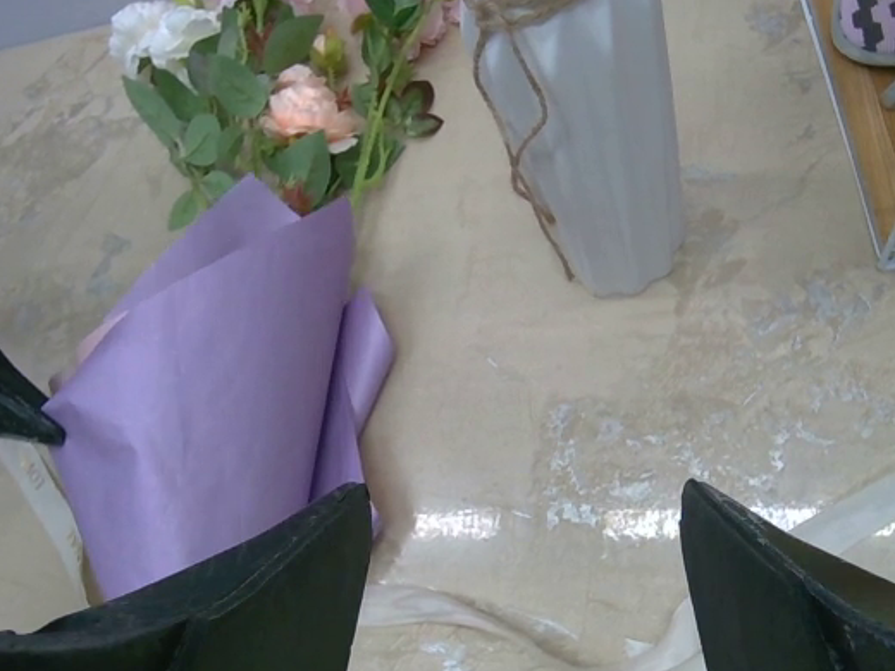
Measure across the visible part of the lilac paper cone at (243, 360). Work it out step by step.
True size ≈ 18.7 cm
Edge pixels: (68, 439), (371, 304)
Size in pixels = √((371 - 68)² + (439 - 304)²) = 332 px
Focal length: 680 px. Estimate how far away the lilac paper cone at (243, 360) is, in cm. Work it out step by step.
Distance = focal length × true size / size in pixels = 680 × 18.7 / 332 = 38.3 cm
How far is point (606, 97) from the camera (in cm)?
26.4
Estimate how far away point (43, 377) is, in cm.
52.8
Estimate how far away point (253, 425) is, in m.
0.382
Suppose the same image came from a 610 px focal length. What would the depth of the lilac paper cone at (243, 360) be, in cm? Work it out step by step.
Distance = focal length × true size / size in pixels = 610 × 18.7 / 332 = 34.4 cm
